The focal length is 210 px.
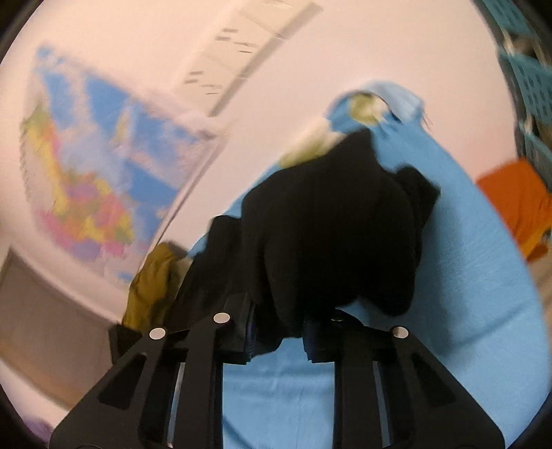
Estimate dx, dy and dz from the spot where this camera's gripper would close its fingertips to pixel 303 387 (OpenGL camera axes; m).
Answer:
(0.021, -0.106, -0.016)

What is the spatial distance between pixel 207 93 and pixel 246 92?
0.201ft

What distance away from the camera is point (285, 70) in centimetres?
26.1

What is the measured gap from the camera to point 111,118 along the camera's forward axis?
0.903 ft

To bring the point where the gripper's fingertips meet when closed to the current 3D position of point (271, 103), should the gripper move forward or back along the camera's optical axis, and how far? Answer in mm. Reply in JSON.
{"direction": "forward", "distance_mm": 165}

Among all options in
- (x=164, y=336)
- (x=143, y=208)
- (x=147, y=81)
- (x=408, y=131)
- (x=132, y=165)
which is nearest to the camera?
(x=164, y=336)

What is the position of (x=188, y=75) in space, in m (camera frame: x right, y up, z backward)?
(-0.133, 0.224, -0.249)

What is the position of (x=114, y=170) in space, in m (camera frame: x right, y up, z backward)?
(-0.353, 0.115, -0.357)

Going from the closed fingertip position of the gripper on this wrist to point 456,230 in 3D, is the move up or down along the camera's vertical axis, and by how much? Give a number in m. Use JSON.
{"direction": "up", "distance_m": 0.031}

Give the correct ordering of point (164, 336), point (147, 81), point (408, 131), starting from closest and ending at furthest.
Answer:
1. point (164, 336)
2. point (408, 131)
3. point (147, 81)

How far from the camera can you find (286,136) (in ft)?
1.074

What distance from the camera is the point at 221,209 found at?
0.439 meters

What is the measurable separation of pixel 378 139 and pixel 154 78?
0.349 meters

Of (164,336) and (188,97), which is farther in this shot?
(188,97)

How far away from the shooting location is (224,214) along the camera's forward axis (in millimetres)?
449

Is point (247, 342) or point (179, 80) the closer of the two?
point (247, 342)

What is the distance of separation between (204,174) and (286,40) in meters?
0.274

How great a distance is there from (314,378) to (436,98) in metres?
0.442

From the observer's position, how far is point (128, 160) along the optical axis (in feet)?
1.129

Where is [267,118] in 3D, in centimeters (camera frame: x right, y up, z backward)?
(-1.4, 16.3, -30.9)

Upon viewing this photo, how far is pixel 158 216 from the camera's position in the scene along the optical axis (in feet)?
1.491

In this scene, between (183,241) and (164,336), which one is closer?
(164,336)

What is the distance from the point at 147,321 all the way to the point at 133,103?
1.449 ft

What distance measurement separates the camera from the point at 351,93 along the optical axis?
264 mm

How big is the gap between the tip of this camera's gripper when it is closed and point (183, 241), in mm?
458

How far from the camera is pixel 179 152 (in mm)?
342

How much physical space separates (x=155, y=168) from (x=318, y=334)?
0.412 meters
